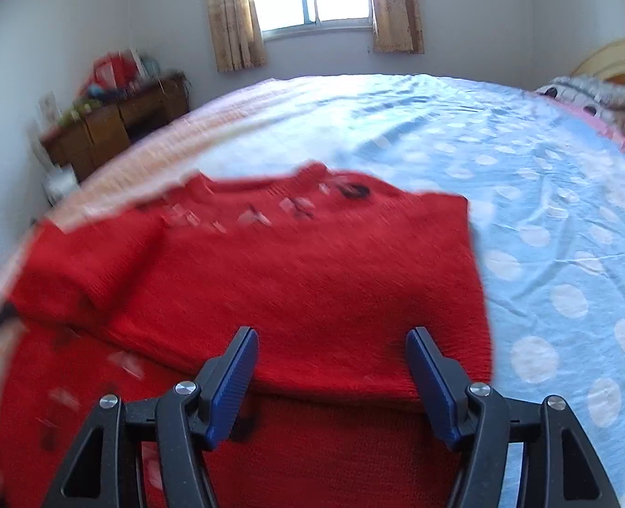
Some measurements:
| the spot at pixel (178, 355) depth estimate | 13.2 cm |
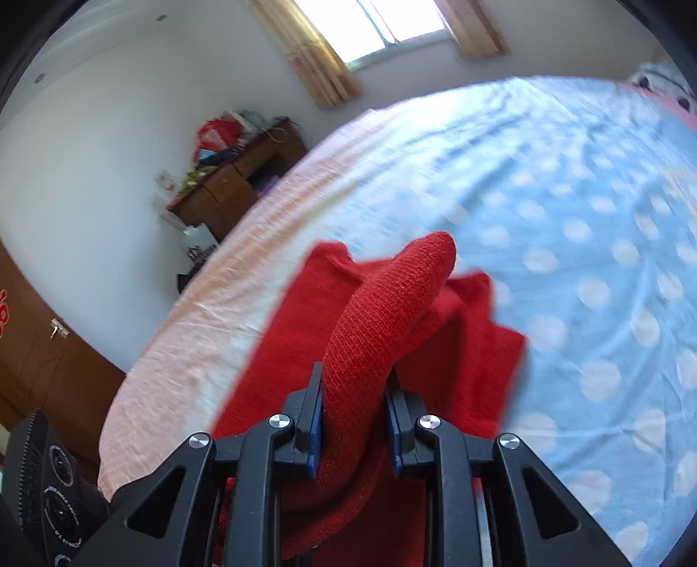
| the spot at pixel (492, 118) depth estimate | 43.0 cm |
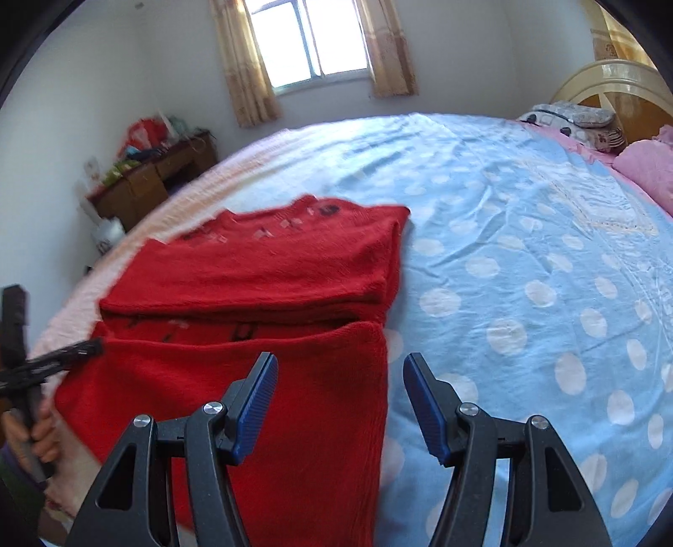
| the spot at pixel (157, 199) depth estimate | 140.9 cm |
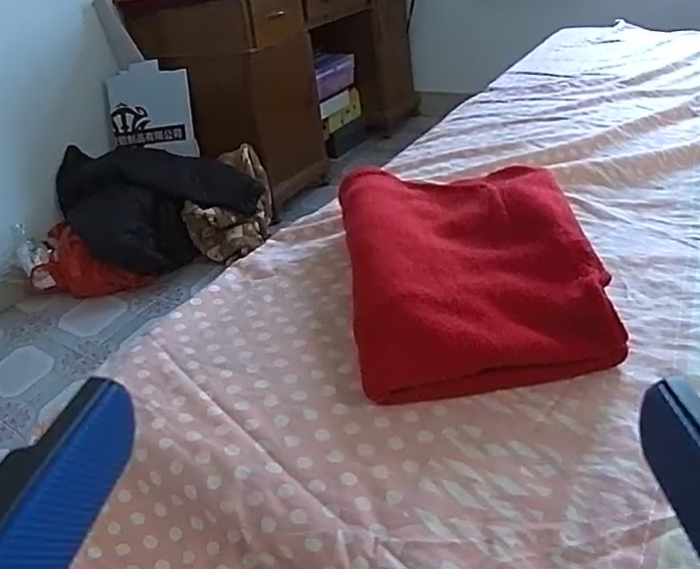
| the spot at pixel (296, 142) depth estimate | 196.9 cm |
